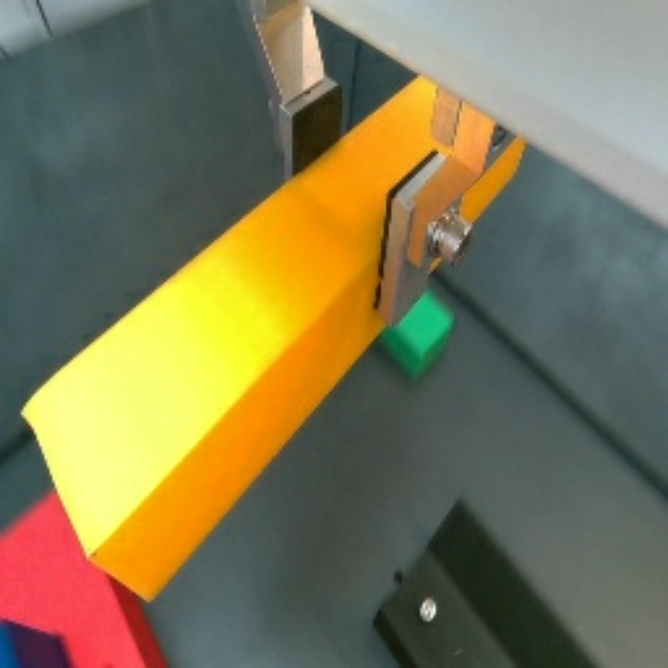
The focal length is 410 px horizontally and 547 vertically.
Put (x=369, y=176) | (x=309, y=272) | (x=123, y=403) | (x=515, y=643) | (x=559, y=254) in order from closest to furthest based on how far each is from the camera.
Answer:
(x=123, y=403)
(x=309, y=272)
(x=369, y=176)
(x=515, y=643)
(x=559, y=254)

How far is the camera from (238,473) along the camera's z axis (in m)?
0.132

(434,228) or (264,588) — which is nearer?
(434,228)

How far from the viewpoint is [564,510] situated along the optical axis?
1.083ft

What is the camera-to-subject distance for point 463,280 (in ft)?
1.400

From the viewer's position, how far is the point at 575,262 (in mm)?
346

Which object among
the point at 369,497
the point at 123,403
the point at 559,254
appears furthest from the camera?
the point at 559,254

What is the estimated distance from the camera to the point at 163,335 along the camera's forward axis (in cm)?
12.2

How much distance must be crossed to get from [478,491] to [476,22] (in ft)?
1.052

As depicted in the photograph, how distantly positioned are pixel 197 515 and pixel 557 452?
33.3 cm

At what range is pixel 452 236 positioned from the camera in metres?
0.119

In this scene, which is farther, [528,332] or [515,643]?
[528,332]

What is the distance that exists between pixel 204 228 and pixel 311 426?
0.597ft

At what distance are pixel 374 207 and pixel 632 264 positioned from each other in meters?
0.275

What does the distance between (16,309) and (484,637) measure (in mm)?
408

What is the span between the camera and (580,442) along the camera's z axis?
0.357m

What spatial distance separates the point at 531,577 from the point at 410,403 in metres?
0.137

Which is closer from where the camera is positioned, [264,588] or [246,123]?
[264,588]

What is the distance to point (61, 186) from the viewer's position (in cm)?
34.1

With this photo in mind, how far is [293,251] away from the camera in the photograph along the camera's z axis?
0.138 m

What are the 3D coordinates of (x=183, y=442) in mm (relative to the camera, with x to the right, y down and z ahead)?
(-37, 21, 107)

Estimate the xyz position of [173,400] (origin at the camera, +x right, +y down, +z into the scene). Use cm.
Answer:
(-4.2, 1.3, 11.2)

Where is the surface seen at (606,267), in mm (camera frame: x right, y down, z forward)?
(227, -42, 328)
